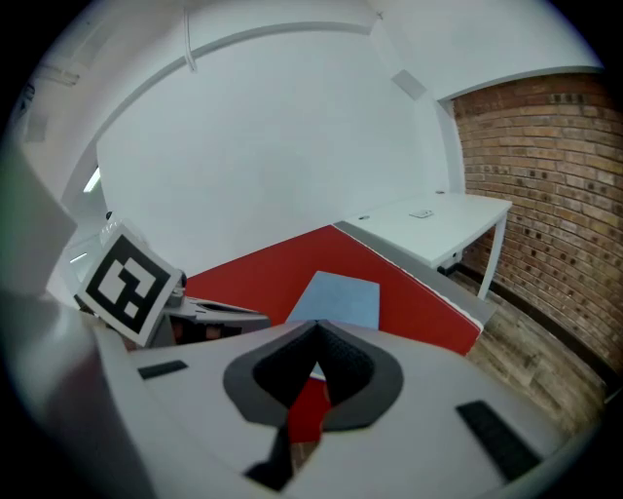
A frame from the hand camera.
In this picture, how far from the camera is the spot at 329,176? 780 millimetres
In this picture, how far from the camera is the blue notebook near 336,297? 285 millimetres
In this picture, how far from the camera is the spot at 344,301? 278 millimetres
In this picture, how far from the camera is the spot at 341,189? 814 millimetres
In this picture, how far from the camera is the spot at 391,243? 472 millimetres
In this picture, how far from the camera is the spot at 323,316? 248 millimetres
